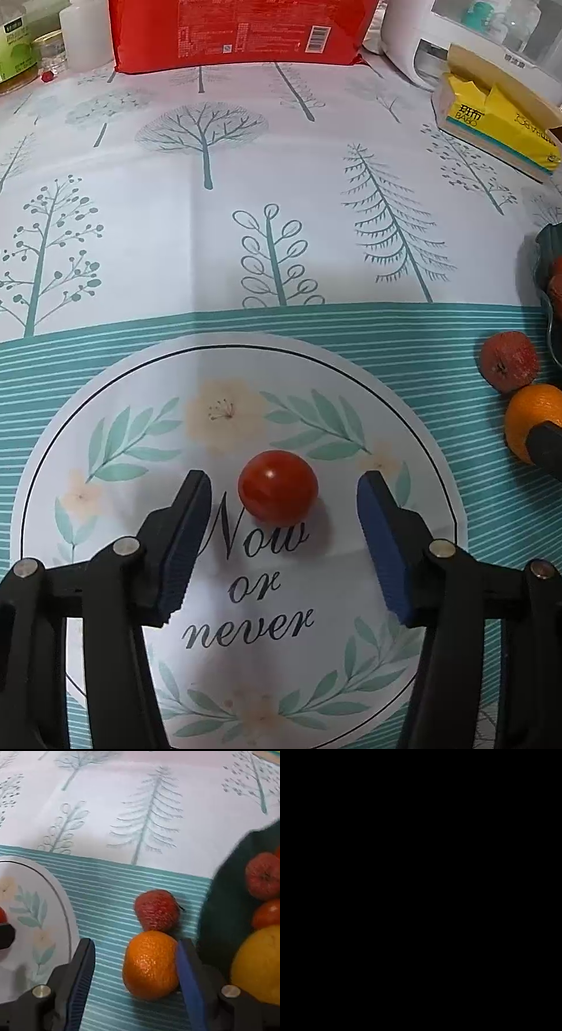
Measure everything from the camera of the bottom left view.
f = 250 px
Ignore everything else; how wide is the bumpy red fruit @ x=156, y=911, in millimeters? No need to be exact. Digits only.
26

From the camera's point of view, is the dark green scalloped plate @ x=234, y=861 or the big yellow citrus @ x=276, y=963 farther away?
dark green scalloped plate

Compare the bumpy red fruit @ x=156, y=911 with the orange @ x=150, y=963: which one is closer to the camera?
orange

